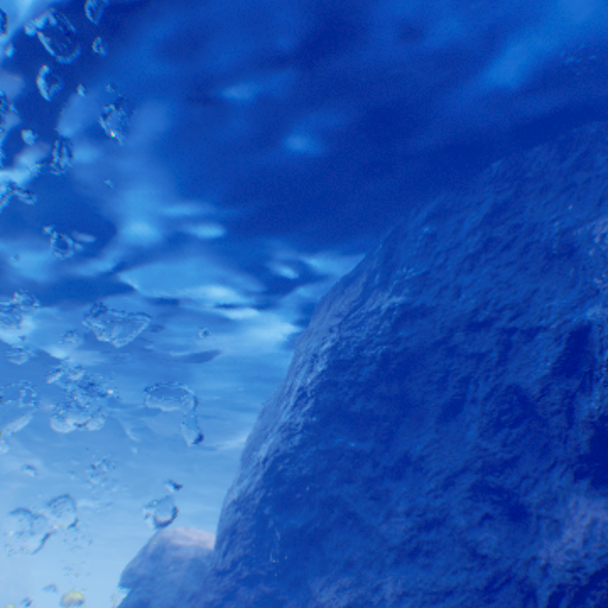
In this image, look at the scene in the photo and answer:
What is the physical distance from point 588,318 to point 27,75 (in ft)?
25.8

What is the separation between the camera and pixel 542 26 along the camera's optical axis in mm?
6904

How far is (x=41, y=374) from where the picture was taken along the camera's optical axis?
14989mm

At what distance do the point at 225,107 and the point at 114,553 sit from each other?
146 ft

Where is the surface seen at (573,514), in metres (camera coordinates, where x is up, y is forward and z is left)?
(-2.66, 6.30, -3.40)

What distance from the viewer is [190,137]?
27.6 ft

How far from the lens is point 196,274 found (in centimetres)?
1115

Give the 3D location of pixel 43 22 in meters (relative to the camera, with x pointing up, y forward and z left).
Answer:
(3.22, 7.10, 3.03)

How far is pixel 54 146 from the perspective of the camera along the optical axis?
859 centimetres

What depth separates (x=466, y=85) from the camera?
758 cm

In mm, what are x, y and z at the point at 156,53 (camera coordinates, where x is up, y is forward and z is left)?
(3034, 7356, 1799)

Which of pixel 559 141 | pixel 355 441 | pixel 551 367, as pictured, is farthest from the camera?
pixel 355 441

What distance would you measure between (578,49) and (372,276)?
14.6ft

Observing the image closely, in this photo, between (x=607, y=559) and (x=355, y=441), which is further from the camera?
(x=355, y=441)

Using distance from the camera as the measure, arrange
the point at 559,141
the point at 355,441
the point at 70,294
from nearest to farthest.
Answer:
the point at 559,141 < the point at 355,441 < the point at 70,294

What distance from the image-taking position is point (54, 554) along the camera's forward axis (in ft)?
143

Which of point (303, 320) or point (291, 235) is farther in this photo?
point (303, 320)

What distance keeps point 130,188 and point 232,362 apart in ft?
20.3

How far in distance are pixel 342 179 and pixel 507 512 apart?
573 centimetres

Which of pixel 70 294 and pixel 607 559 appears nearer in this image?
pixel 607 559

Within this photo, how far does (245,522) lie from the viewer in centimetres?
961

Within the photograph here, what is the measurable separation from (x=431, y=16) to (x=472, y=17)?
1.60ft

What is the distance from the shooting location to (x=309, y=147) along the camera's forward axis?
850 cm
